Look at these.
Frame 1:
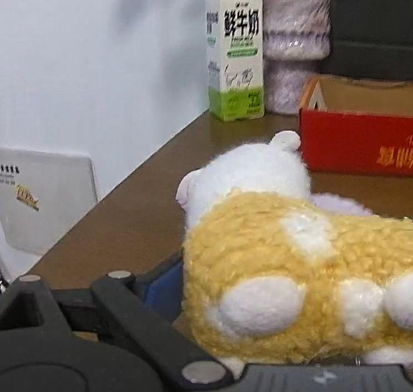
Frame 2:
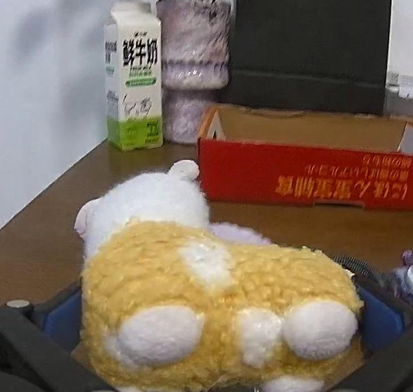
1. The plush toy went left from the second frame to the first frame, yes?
No
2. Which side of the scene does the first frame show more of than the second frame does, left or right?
Left
